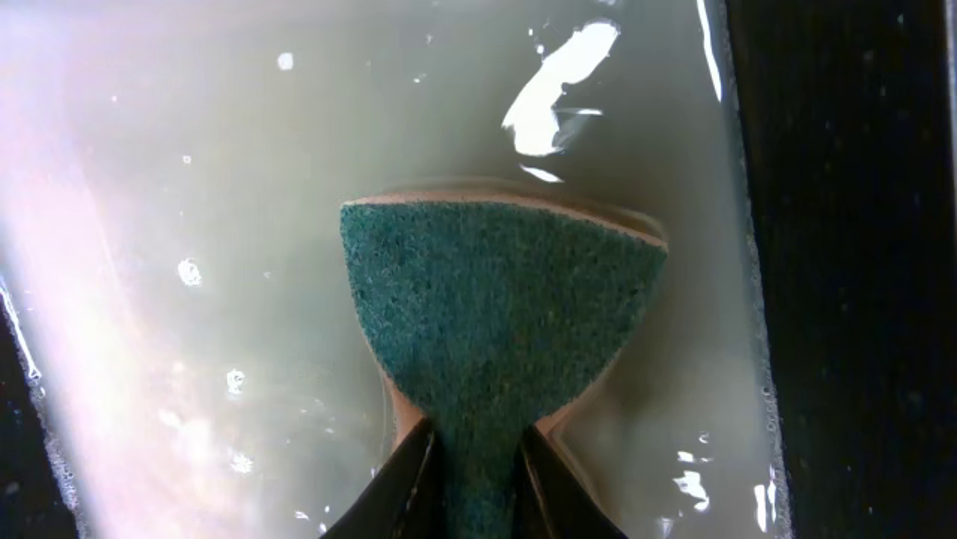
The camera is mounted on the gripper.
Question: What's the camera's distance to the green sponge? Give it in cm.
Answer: 8.5 cm

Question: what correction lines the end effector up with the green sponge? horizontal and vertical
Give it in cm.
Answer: 0.5 cm to the right; 3.3 cm up

